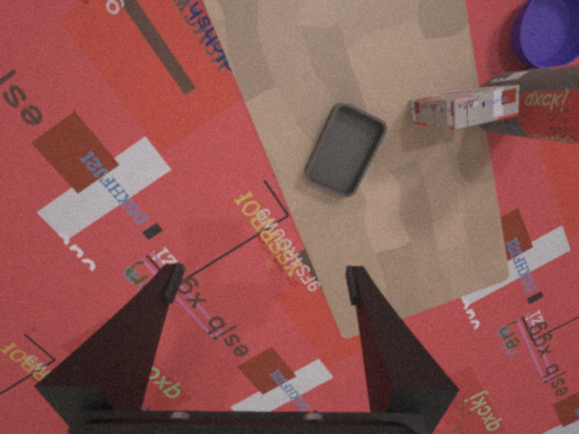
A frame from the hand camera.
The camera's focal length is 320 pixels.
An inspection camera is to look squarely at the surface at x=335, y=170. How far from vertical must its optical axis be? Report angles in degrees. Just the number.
0
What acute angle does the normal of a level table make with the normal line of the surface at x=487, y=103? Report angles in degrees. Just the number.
0
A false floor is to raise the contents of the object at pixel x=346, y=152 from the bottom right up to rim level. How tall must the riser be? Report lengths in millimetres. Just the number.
14
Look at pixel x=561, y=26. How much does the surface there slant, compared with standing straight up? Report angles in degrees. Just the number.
90
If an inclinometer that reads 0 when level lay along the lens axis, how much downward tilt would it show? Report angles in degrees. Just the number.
70
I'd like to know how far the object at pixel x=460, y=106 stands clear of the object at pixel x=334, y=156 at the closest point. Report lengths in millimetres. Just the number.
29
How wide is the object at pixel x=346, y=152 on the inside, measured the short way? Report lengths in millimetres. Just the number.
46
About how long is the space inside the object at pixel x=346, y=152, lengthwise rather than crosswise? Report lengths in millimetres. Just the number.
71
